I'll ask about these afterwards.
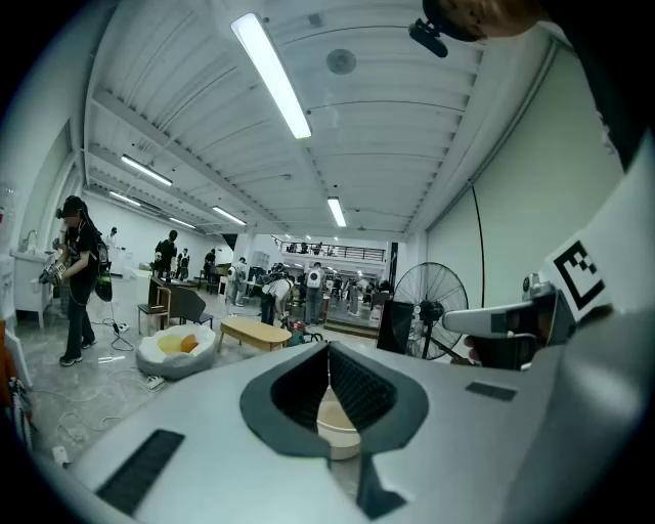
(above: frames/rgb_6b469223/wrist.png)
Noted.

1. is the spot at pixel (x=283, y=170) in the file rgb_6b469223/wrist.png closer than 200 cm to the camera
No
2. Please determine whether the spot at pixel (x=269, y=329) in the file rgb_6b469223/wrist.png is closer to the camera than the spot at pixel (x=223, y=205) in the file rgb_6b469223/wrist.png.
Yes
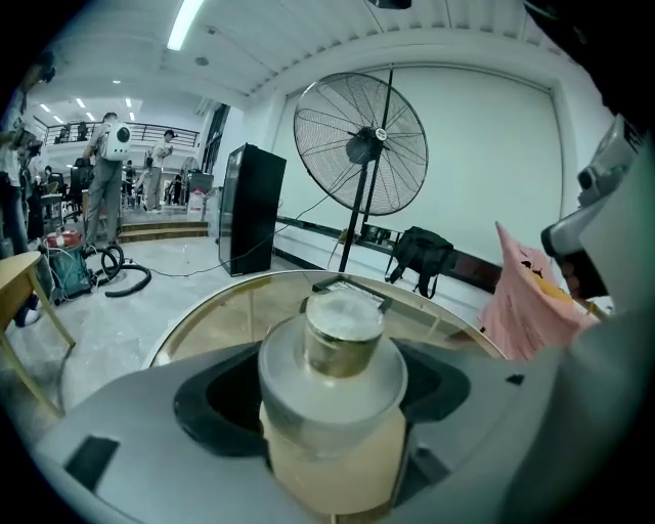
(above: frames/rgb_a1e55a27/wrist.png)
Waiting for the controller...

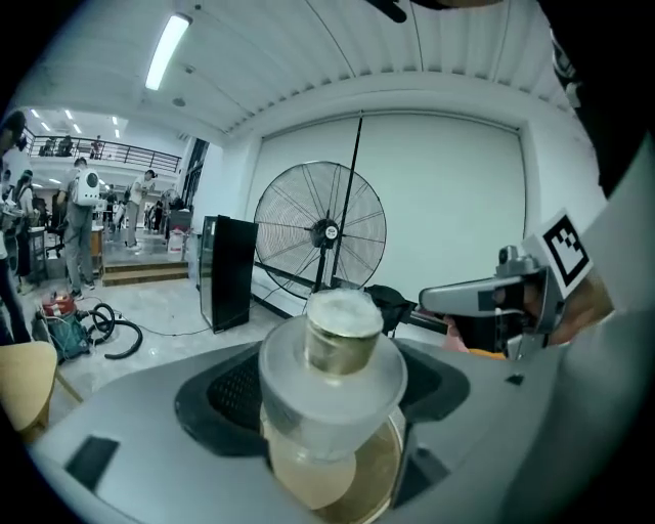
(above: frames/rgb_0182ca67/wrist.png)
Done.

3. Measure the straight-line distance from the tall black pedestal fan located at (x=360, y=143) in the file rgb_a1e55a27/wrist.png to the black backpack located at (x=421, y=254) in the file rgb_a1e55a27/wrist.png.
90 cm
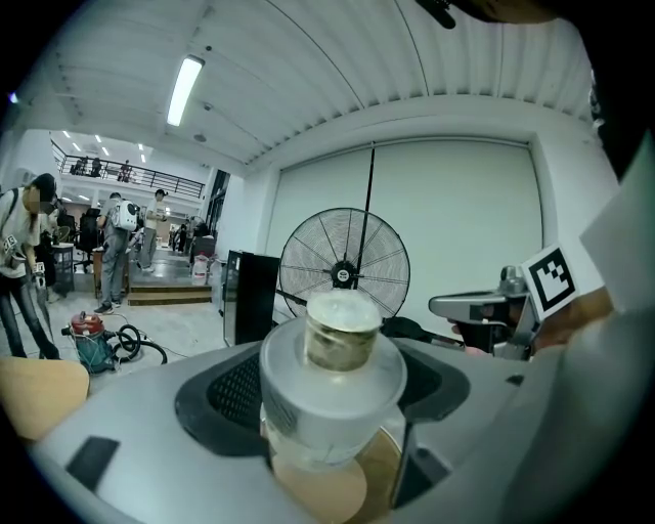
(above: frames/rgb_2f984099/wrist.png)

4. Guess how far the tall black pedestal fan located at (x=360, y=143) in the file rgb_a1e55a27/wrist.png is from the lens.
68 cm
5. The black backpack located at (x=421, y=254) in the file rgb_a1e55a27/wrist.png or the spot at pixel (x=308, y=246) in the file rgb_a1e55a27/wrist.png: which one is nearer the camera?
The black backpack located at (x=421, y=254) in the file rgb_a1e55a27/wrist.png
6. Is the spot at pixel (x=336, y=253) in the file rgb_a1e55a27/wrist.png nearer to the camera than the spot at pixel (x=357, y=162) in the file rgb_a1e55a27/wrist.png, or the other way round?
The spot at pixel (x=357, y=162) in the file rgb_a1e55a27/wrist.png
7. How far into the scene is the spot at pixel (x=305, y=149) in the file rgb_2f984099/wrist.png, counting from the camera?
204 cm
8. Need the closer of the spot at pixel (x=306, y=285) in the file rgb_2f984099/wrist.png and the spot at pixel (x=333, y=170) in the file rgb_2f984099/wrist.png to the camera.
The spot at pixel (x=306, y=285) in the file rgb_2f984099/wrist.png
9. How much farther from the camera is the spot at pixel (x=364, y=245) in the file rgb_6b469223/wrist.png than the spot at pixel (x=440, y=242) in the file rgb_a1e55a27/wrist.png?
513 cm
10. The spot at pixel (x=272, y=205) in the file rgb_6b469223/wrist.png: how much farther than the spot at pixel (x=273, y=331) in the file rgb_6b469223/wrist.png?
202 cm
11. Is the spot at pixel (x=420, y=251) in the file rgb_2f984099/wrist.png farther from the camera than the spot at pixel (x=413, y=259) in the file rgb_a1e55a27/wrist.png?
Yes
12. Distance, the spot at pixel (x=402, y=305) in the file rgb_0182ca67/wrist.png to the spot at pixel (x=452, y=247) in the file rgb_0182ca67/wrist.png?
69 cm
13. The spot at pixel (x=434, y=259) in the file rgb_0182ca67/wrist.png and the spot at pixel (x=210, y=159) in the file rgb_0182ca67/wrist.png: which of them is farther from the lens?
The spot at pixel (x=210, y=159) in the file rgb_0182ca67/wrist.png
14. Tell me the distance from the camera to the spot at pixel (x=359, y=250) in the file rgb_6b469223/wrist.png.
626 cm
